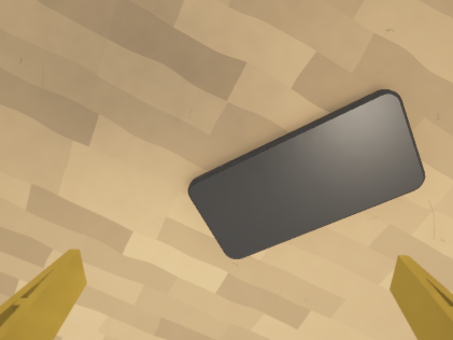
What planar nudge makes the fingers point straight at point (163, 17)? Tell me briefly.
Roughly 0.043 m to the left and 0.084 m up.
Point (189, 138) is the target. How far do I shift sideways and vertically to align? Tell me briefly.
Go 0.032 m to the left and 0.016 m up.
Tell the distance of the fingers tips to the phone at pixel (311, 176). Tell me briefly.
Around 0.113 m, I'd say.
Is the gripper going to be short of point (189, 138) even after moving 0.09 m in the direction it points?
yes
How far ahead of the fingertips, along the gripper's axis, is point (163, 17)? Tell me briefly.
0.115 m.
